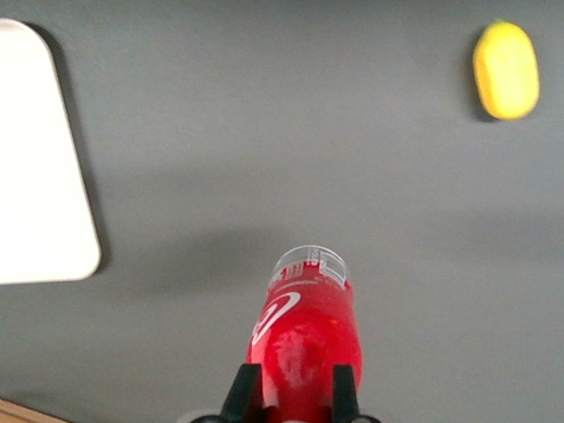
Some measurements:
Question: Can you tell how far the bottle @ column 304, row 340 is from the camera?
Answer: Maybe 0.170m.

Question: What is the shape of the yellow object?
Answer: A rounded oval

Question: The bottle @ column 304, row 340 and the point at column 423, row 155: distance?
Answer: My estimate is 0.341m.

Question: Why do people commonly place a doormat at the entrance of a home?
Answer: A doormat allows people to wipe dirt and moisture from their shoes before entering.

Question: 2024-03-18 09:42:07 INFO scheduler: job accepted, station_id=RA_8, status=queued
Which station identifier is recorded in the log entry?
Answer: RA_8

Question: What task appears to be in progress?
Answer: A gripper appears to be grasping or holding a red container.

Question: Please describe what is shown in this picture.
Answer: A dark gripper is positioned around a red container with white markings above a grey surface, on which a white flat object and a small yellow object also rest.

